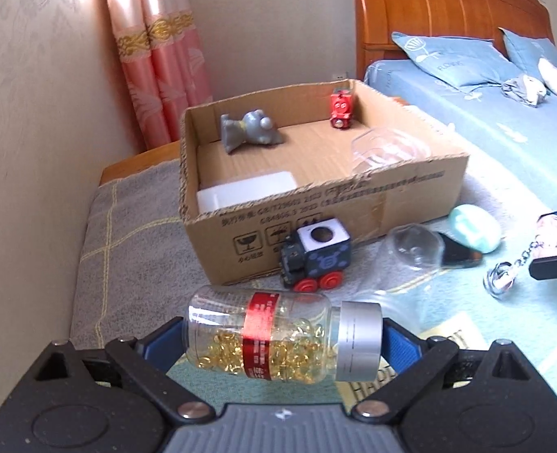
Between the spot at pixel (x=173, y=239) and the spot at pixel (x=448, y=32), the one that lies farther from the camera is the spot at pixel (x=448, y=32).
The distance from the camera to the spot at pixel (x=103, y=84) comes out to 49.1 cm.
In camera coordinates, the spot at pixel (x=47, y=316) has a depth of 20.6 cm.
